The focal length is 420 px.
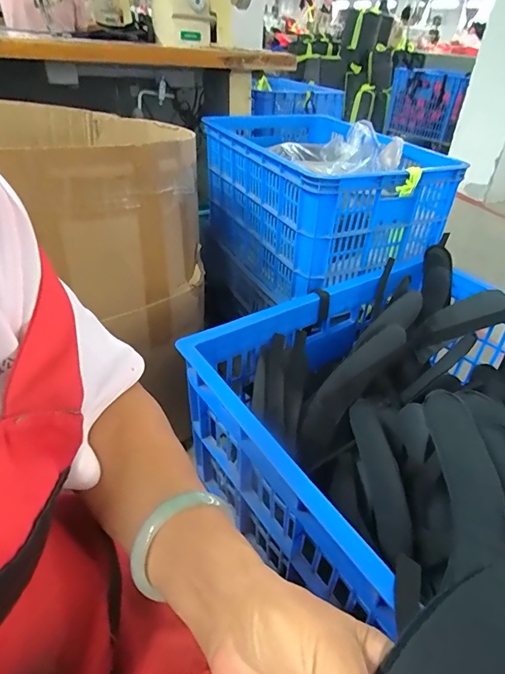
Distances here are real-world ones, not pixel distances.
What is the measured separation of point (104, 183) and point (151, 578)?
0.543 metres

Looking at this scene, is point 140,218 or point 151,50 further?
point 151,50

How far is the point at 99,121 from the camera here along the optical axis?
3.369 ft

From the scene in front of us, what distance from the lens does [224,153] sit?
3.387 feet

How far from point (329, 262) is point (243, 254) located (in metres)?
0.287

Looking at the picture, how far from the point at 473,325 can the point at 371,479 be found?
0.398 metres

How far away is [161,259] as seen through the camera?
29.31 inches

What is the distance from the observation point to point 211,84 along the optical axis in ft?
4.007

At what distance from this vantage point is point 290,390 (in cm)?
72.7

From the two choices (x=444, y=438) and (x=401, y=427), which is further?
(x=401, y=427)

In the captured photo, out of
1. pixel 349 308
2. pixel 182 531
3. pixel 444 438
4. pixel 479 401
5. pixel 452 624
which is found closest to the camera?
pixel 452 624

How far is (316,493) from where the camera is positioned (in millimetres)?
441

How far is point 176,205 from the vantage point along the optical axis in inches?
28.65

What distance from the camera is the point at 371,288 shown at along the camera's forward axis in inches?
33.27

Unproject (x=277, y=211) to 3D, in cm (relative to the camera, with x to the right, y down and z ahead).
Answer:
(5.4, -26.9, 88.5)

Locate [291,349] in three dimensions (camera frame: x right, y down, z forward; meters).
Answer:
(0.070, 0.021, 0.741)

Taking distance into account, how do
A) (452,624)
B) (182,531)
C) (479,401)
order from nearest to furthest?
(452,624) < (182,531) < (479,401)

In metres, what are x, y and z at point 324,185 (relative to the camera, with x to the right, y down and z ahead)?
(0.129, -0.272, 0.735)

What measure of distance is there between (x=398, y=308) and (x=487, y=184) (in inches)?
78.15

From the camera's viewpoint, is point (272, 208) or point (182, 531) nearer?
point (182, 531)

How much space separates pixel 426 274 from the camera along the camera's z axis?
0.865 m

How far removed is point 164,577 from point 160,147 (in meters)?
0.632

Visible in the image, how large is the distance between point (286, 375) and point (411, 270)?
38.0cm
